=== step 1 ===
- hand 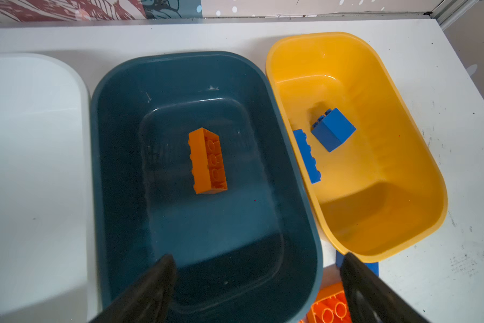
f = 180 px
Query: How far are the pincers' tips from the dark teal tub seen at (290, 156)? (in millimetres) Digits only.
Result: 102
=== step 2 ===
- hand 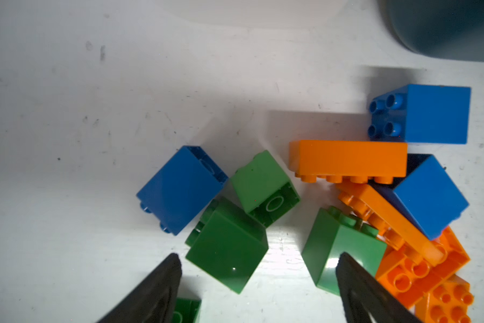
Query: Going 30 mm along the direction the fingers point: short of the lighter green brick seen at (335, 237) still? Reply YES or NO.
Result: NO
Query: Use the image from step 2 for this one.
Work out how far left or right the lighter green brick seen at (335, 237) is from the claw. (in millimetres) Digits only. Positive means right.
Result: +47
